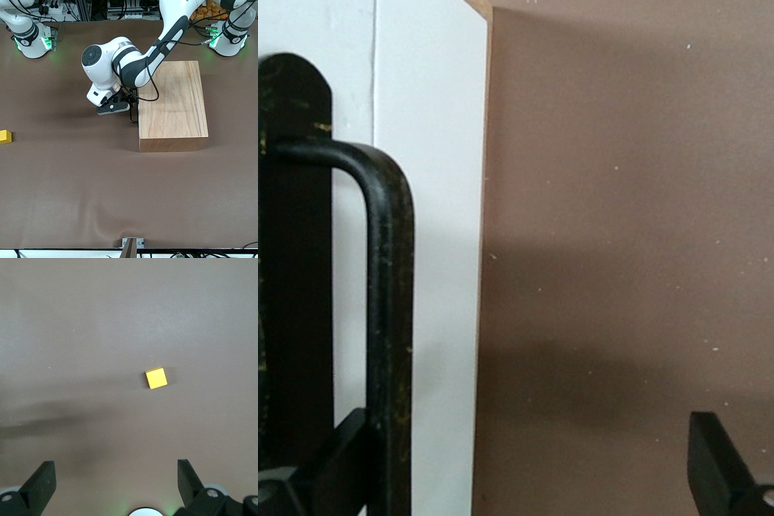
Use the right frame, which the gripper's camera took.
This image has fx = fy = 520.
**Question:** Pick the nearer of the drawer at x=426, y=187 and the surface at x=382, y=266.
**Answer:** The surface at x=382, y=266.

**Question:** Estimate the distance between the camera and the handle bar at x=388, y=307.
**Answer:** Approx. 12.8 centimetres.

**Question:** What's the range from the camera to the surface at x=765, y=172?
**Answer:** Approx. 24.0 centimetres.

**Question:** Depth of the surface at x=324, y=299 from the viewer?
**Answer:** Approx. 15.5 centimetres.

**Question:** What's the spatial distance between the drawer at x=426, y=187 and the handle bar at x=388, y=307?
**Answer:** Approx. 10.5 centimetres.

**Question:** Let me know the depth of the surface at x=740, y=38.
**Answer:** Approx. 23.7 centimetres.

**Question:** Estimate depth: the surface at x=358, y=346.
**Answer:** Approx. 17.5 centimetres.

